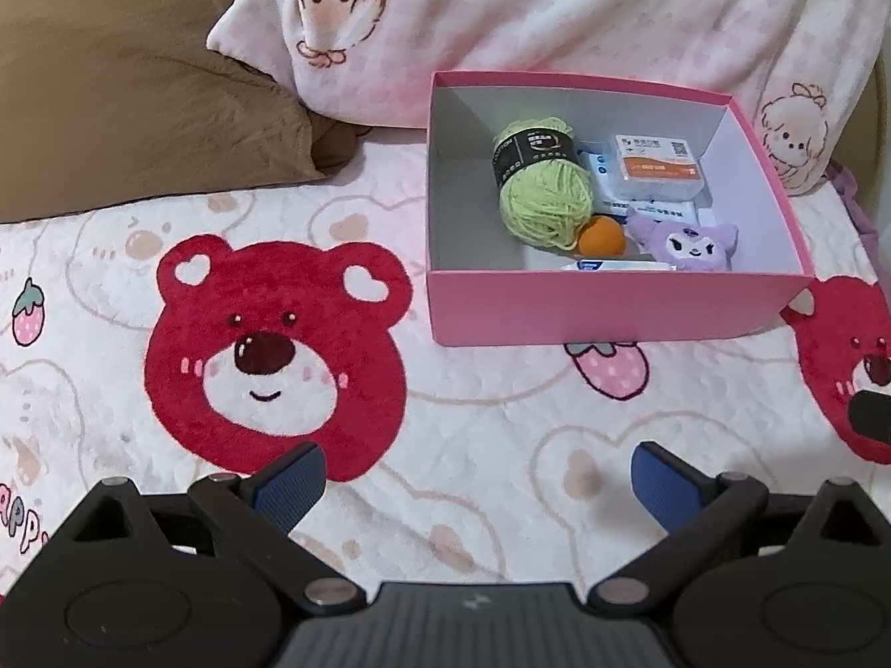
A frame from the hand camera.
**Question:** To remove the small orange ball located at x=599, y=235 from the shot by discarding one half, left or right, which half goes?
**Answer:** Right

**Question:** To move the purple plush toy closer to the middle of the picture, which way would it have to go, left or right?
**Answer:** Left

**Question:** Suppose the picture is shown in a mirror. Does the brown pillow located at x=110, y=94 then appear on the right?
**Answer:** Yes

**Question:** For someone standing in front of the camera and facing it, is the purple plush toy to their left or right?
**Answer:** Left

